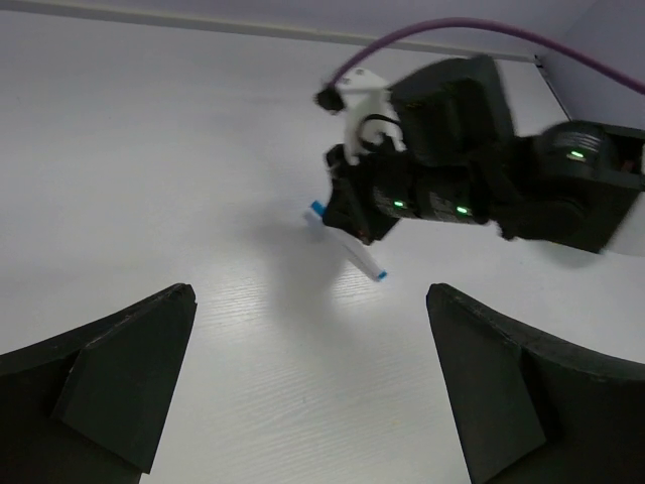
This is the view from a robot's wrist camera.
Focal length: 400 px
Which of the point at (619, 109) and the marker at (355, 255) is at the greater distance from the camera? The point at (619, 109)
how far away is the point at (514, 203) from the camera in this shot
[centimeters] 26.2 cm
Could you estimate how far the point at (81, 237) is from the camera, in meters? 0.372 m
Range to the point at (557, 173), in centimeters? 24.0 cm
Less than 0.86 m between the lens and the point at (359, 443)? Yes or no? Yes
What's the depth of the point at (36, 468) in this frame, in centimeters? 7.4 cm
